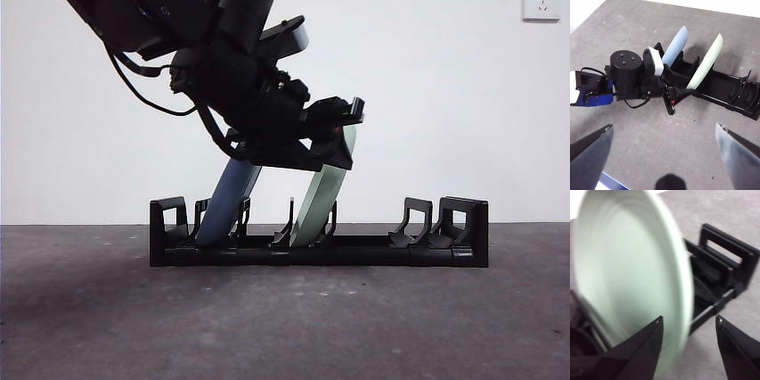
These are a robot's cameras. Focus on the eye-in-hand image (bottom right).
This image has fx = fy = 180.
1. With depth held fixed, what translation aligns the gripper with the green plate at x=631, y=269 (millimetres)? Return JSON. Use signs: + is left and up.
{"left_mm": 59, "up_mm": 23}
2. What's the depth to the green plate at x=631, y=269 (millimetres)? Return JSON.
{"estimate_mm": 183}
